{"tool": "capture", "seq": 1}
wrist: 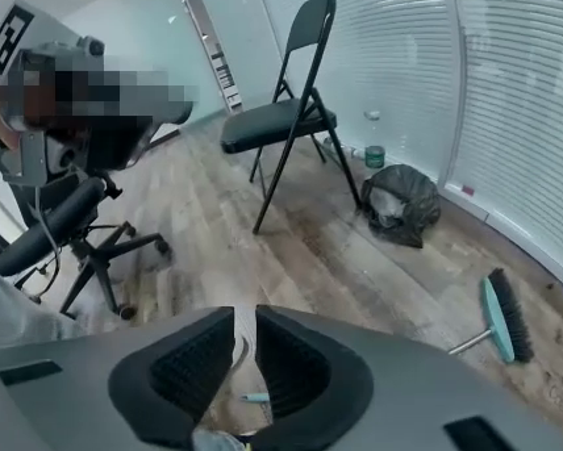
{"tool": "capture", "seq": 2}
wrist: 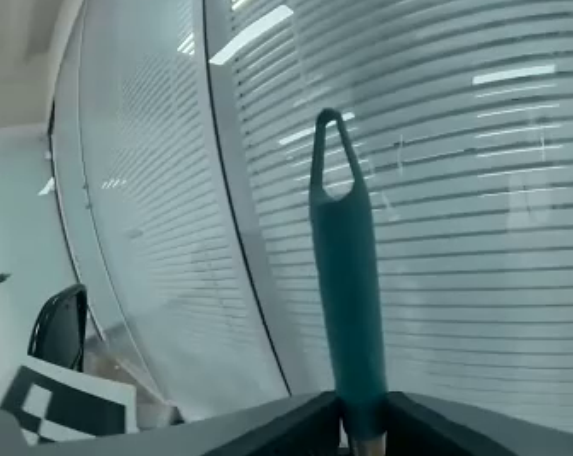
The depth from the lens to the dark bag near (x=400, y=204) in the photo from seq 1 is 0.683 metres.
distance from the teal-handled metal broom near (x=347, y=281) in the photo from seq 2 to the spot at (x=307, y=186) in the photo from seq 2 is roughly 0.299 metres
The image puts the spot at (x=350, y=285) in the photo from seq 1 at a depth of 0.603 metres.
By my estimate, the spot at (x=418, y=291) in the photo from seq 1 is 0.538 metres from the camera.
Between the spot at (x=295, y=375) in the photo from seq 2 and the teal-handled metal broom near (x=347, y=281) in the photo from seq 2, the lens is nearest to the teal-handled metal broom near (x=347, y=281) in the photo from seq 2.
